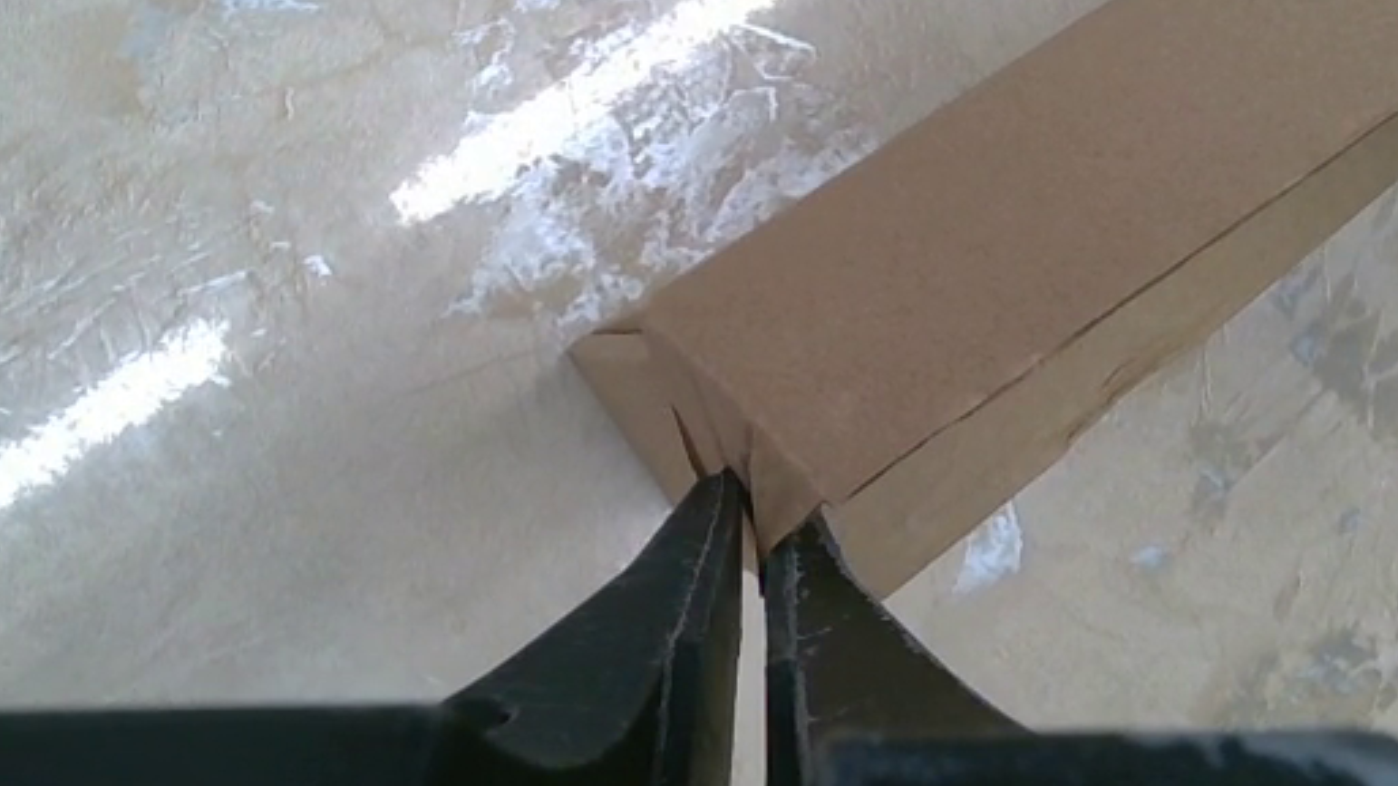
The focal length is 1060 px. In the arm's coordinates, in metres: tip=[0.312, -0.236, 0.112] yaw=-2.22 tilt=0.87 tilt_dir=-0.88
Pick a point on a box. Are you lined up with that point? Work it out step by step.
Box: pixel (901, 346)
Spot straight below the gripper: (653, 431)
Gap right in the image ≈ 0.021 m
Gap up in the image ≈ 0.022 m
Image right, in the arm's axes = (cos(yaw), sin(yaw)) = (cos(-2.22), sin(-2.22)) = (-0.605, -0.797)
Image up, in the arm's axes = (-sin(yaw), cos(yaw)) = (0.797, -0.605)
Move = gap right · image right + gap up · image up = 0.021 · (-0.605, -0.797) + 0.022 · (0.797, -0.605) = (0.005, -0.030) m
New position = tip + move = (0.312, -0.236) + (0.005, -0.030) = (0.317, -0.266) m
Distance to move = √(0.005² + (-0.030)²) = 0.030 m
Lined up (within 0.02 m)? 0.030 ≥ 0.02, so no
